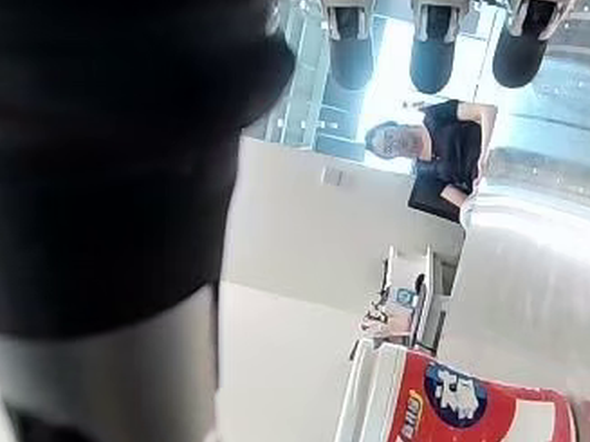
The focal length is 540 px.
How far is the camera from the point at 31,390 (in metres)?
0.071

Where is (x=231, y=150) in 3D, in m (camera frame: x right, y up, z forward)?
(-0.007, 0.008, 0.066)

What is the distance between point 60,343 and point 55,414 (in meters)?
0.011

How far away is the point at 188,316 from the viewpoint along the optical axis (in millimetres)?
73

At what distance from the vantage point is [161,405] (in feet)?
0.251

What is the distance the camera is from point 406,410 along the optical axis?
260 millimetres

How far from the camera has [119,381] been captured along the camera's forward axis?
0.236 feet

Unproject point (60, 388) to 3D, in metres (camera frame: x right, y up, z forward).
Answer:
(-0.028, -0.020, 0.071)

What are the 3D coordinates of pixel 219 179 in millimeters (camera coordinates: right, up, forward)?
(-9, 5, 66)

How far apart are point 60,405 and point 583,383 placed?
26.6 centimetres

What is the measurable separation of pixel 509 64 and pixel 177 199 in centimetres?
13.6

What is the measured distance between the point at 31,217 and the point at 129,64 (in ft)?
0.063

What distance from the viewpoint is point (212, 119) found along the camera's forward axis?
60 mm

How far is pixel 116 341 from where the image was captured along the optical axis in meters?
0.069

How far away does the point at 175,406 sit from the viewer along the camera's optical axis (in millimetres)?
78

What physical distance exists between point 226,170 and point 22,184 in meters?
0.021

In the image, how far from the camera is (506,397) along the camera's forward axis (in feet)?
0.890
